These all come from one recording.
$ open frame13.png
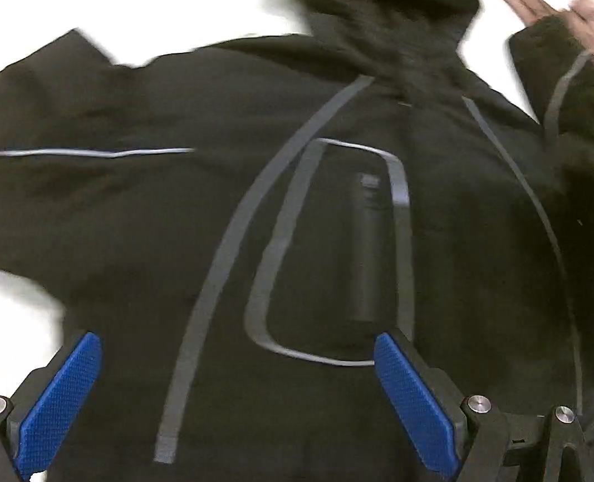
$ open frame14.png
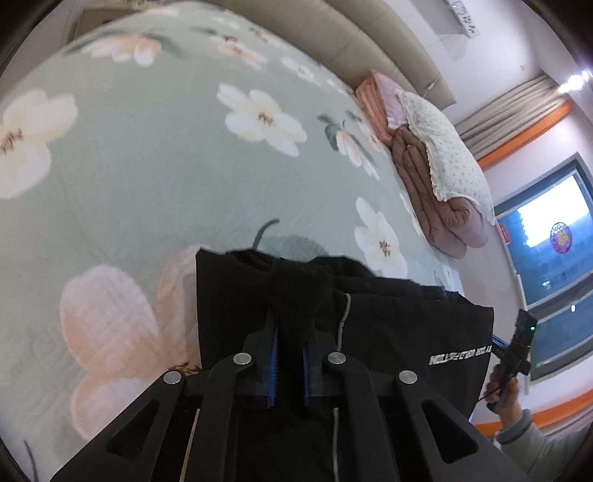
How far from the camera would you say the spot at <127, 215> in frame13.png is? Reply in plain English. About 19.4 centimetres.
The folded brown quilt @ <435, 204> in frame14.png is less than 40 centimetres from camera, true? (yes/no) no
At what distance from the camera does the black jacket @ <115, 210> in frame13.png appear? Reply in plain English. 19.2 centimetres from the camera.
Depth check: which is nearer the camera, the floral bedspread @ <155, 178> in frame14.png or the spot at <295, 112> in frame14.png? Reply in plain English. That would be the floral bedspread @ <155, 178> in frame14.png.
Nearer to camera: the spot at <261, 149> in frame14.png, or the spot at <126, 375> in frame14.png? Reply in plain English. The nearer one is the spot at <126, 375> in frame14.png.
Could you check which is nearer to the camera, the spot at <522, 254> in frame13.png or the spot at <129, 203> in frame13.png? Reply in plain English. The spot at <129, 203> in frame13.png is nearer.
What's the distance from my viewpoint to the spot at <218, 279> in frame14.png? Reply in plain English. The camera is 15.0 centimetres from the spot at <218, 279> in frame14.png.
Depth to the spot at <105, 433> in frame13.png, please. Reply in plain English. 15.0 centimetres, roughly.
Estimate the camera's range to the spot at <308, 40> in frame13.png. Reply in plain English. Approximately 27.9 centimetres.
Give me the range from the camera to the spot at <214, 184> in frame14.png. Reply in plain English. Maybe 22.5 centimetres.
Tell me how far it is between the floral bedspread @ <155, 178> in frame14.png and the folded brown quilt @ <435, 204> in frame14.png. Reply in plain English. Approximately 84.9 centimetres.
